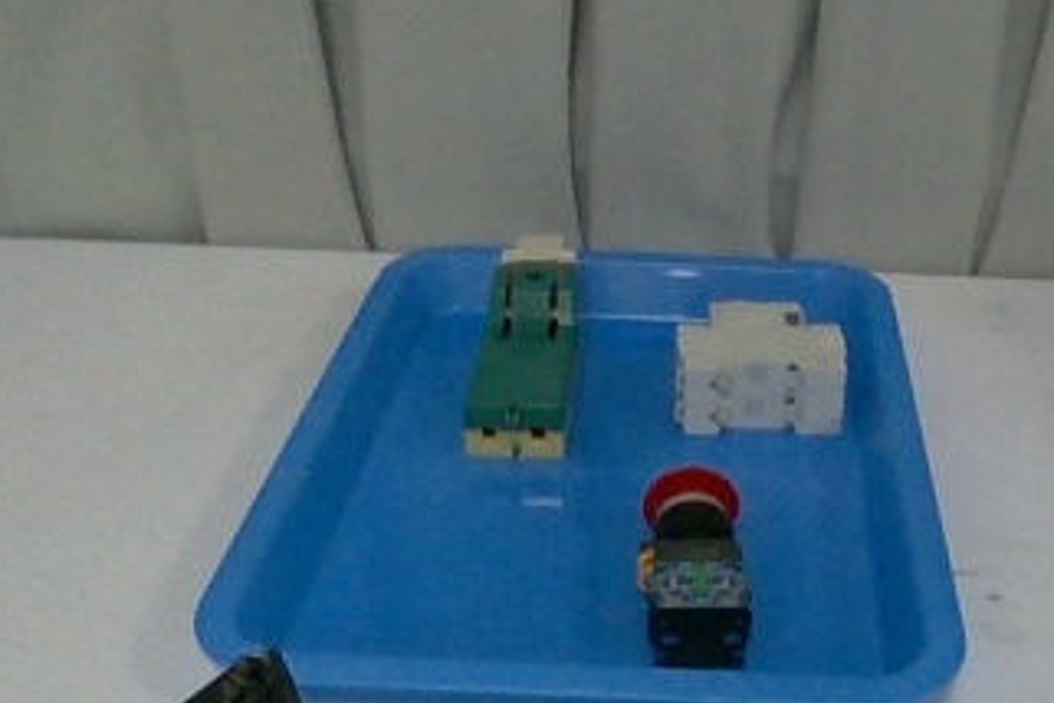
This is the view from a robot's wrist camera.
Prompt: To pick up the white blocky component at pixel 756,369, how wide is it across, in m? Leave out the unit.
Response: 0.075

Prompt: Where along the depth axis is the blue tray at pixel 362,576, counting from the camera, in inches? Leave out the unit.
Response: 20.1

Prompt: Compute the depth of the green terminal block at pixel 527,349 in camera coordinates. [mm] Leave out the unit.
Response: 604

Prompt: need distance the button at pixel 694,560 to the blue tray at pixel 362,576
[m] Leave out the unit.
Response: 0.135

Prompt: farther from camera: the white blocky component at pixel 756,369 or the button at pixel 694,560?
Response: white blocky component

